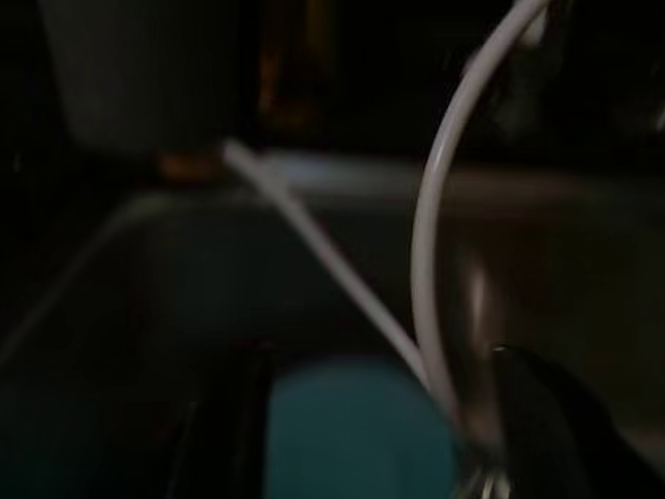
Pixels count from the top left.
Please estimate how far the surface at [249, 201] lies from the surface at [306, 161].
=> Roughly 4 centimetres
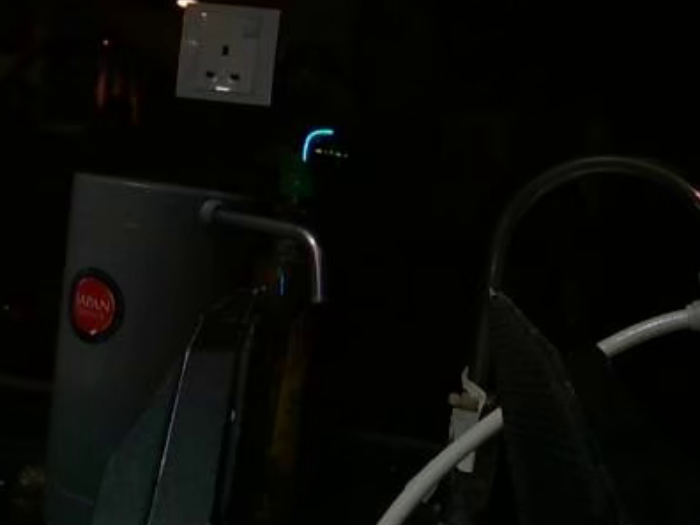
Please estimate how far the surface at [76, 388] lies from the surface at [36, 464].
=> Roughly 14 centimetres
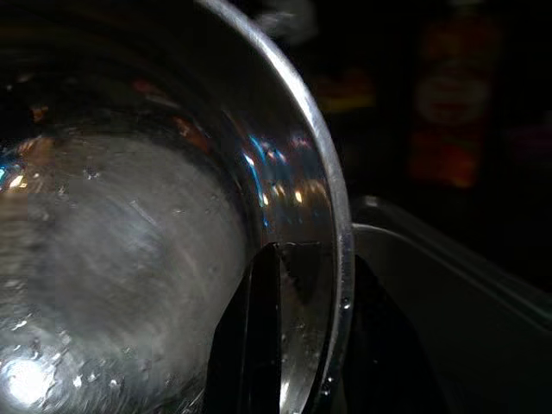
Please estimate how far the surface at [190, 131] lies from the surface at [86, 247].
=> Roughly 6 centimetres
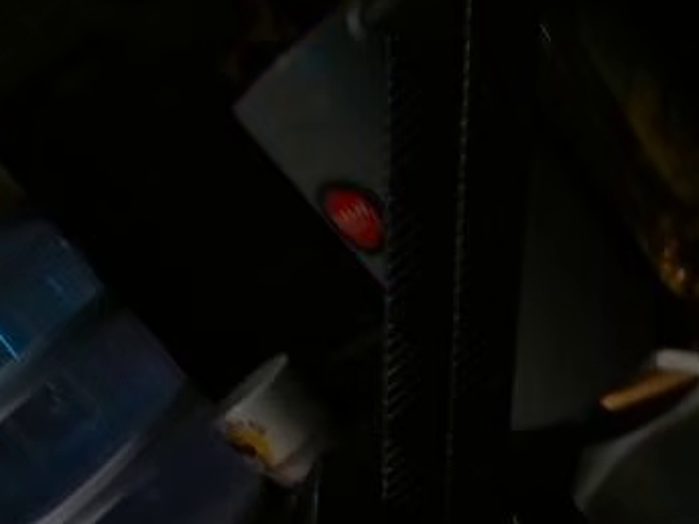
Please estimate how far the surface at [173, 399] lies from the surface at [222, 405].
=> Roughly 5 centimetres
